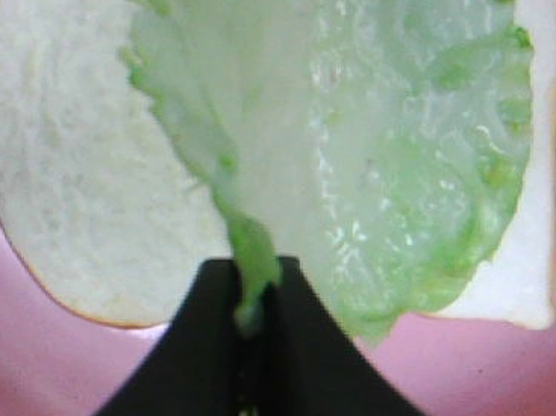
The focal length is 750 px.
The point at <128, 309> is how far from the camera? ~17.3 cm
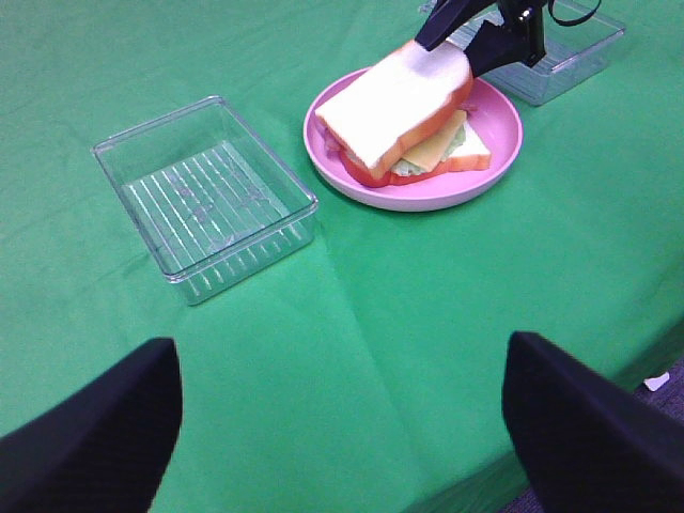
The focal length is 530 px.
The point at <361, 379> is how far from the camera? ~38.0 cm
